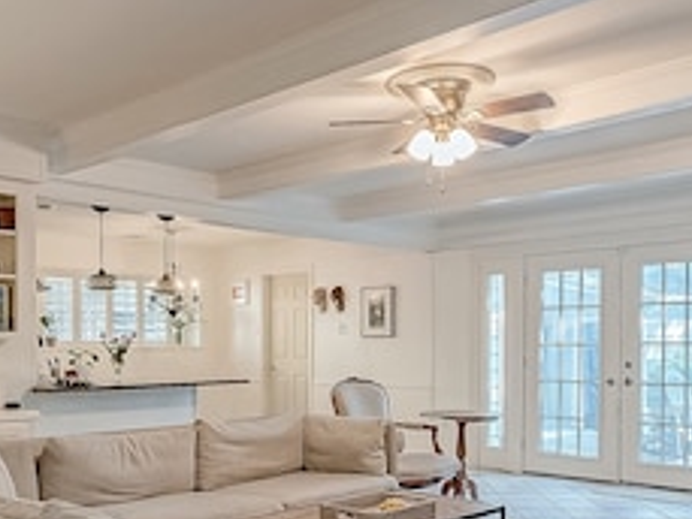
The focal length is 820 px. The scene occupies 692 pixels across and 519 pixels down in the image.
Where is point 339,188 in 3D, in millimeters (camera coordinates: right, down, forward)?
(-33, -532, 6704)

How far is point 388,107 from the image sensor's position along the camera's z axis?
14.1 feet

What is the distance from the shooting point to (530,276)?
7.60 m

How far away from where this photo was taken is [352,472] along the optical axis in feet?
15.8

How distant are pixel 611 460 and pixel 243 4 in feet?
17.2

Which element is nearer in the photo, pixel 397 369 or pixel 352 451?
pixel 352 451

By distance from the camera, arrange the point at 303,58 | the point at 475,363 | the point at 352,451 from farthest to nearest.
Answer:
the point at 475,363, the point at 352,451, the point at 303,58

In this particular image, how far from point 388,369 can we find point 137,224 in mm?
2912

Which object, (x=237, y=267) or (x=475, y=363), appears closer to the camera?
(x=475, y=363)

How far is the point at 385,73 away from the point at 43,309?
6.00 metres

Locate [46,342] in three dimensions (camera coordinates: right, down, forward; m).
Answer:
(-2.93, 0.86, 8.17)

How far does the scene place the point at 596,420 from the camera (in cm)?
698

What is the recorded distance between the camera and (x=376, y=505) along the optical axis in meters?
3.50

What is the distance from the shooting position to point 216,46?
11.8 feet

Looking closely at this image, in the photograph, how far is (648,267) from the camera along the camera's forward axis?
6783mm

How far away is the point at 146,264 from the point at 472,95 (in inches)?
250

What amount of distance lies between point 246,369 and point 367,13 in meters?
7.12

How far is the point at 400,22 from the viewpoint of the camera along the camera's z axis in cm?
307

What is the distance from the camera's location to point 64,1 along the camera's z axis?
3176 mm

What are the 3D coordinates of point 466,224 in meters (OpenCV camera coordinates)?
(1.18, -0.30, 7.97)

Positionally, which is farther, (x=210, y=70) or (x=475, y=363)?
(x=475, y=363)

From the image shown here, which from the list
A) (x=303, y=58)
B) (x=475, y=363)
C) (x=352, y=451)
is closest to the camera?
(x=303, y=58)

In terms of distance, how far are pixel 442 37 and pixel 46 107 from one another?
2462 millimetres
